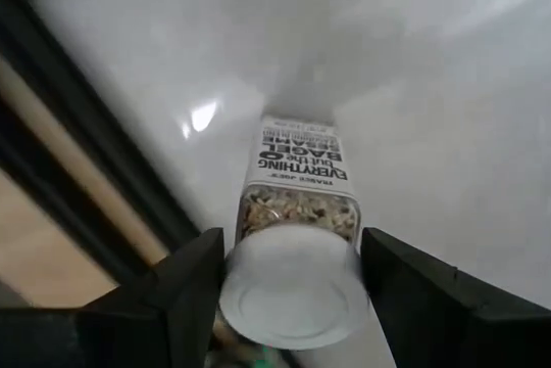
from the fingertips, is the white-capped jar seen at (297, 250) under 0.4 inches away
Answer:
no
